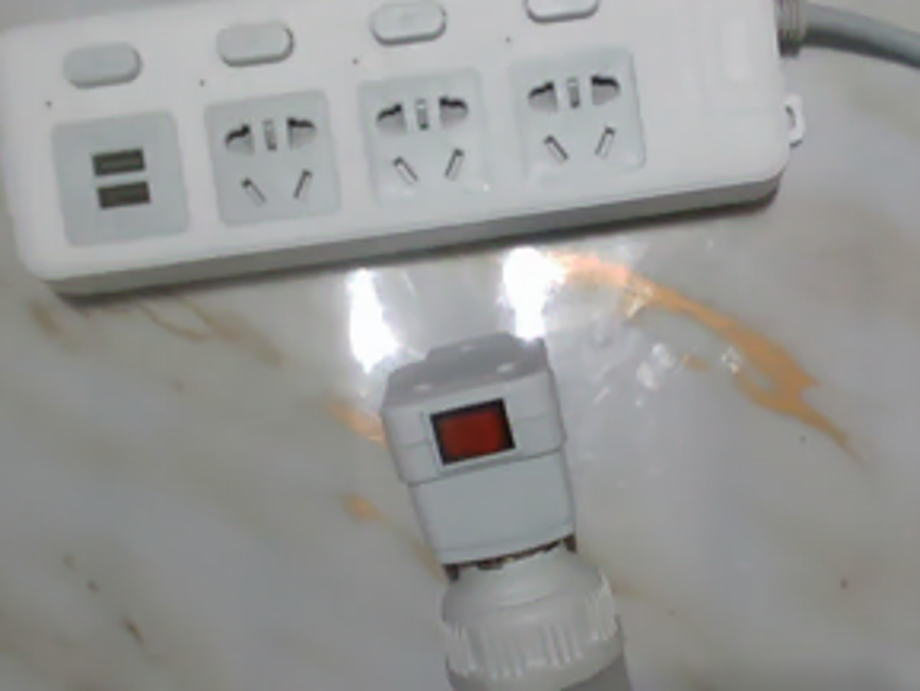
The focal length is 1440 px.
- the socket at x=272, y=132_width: 3.3 centimeters.
